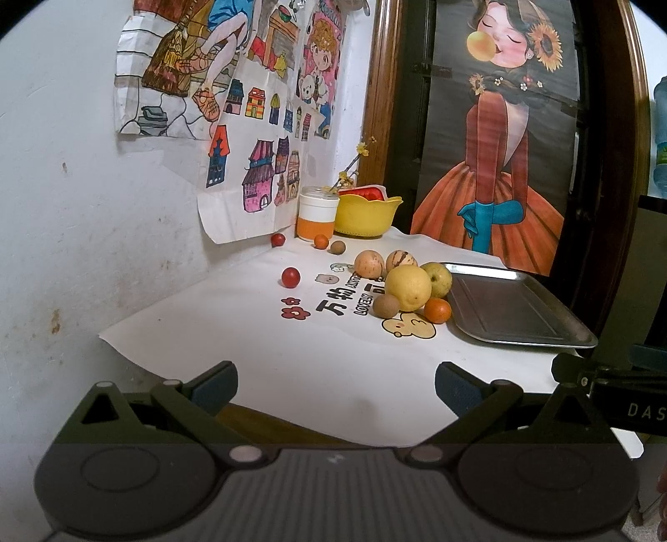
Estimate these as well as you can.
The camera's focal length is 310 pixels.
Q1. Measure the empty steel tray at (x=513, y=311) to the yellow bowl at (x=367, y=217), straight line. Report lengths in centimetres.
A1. Approximately 39.0cm

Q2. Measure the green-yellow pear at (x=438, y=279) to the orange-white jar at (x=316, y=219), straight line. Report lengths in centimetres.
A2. Approximately 32.1cm

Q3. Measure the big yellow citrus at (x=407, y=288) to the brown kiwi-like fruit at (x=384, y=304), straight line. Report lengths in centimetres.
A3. Approximately 3.4cm

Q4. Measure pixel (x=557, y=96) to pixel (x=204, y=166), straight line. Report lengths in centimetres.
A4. Approximately 124.0cm

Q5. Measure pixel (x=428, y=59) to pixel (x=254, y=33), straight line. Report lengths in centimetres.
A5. Approximately 82.6cm

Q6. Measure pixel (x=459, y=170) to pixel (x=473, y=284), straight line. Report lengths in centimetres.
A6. Approximately 65.3cm

